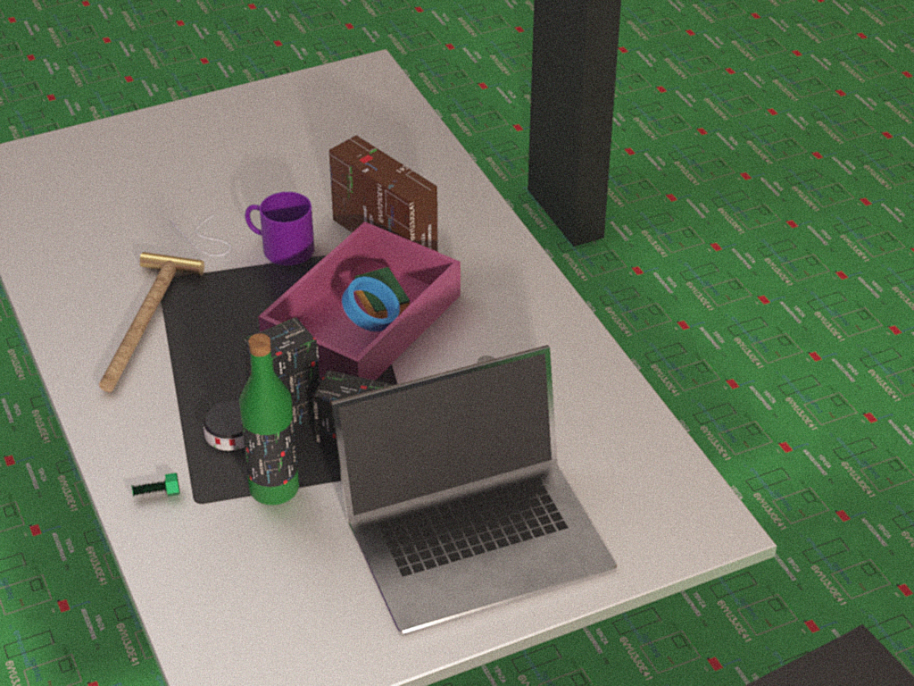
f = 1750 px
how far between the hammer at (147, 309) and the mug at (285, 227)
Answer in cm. 28 centimeters
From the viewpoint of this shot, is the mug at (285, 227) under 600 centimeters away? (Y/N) Y
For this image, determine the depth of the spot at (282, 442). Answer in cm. 258 centimeters
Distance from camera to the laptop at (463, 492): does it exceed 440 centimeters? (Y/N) N
